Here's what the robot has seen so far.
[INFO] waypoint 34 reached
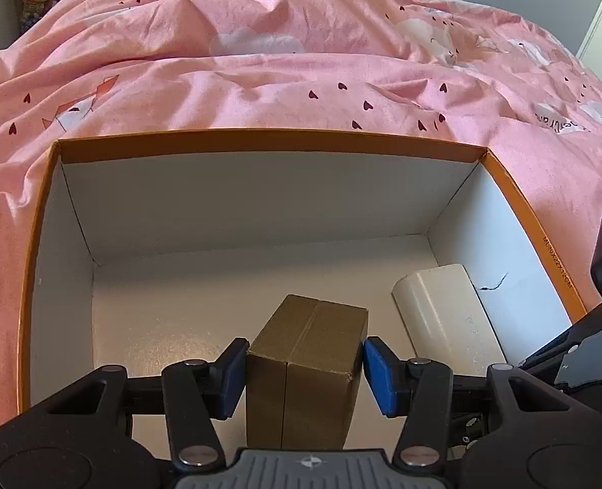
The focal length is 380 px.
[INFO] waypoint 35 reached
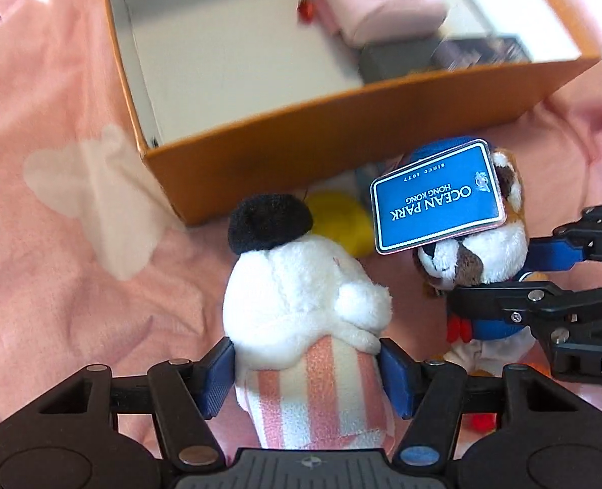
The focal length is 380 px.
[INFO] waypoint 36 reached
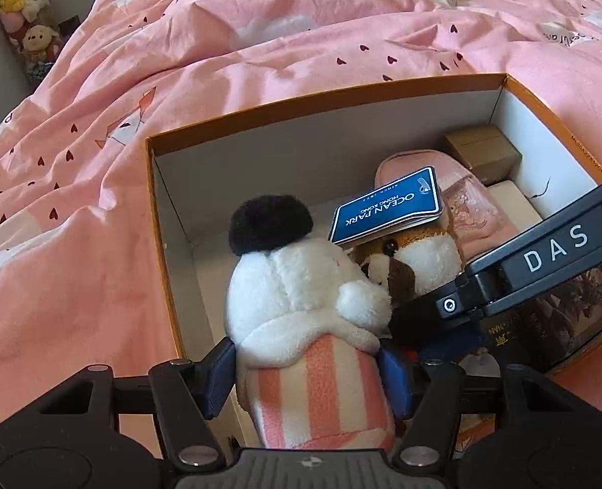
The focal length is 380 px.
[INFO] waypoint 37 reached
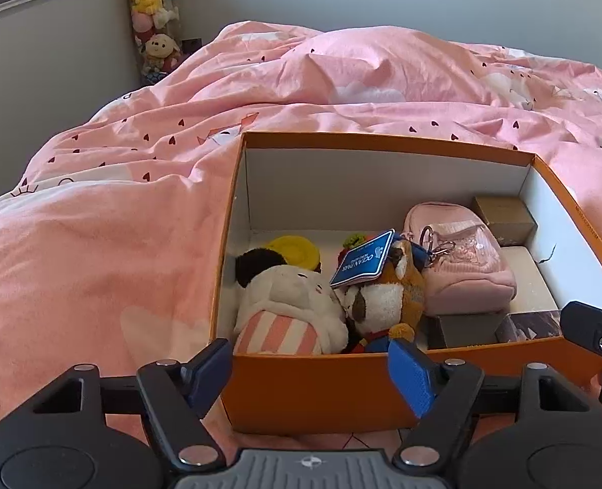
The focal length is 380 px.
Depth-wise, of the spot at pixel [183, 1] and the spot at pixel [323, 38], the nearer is the spot at pixel [323, 38].
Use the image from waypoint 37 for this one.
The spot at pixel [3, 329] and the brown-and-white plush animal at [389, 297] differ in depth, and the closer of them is the spot at pixel [3, 329].
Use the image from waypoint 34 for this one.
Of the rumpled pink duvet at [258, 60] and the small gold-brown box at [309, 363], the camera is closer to the small gold-brown box.
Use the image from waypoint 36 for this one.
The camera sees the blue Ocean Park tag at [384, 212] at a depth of 176 millimetres.
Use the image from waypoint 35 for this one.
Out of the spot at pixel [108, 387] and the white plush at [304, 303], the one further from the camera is the white plush at [304, 303].
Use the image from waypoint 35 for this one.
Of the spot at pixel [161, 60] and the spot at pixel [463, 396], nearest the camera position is the spot at pixel [463, 396].
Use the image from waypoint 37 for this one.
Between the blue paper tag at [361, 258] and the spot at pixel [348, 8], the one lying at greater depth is the spot at pixel [348, 8].
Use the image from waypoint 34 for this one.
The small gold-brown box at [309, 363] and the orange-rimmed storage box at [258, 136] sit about 129 millimetres from each other.
